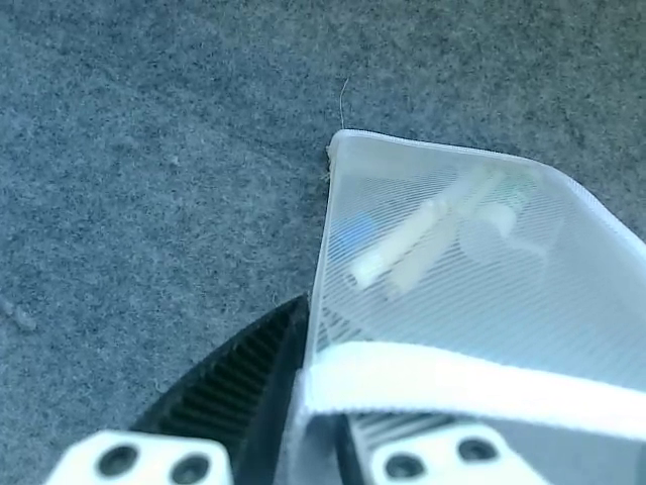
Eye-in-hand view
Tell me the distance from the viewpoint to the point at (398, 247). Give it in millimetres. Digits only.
241
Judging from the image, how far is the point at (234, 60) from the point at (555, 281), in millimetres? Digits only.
210
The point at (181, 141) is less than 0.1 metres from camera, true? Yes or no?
no
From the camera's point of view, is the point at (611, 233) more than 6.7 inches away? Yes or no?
yes
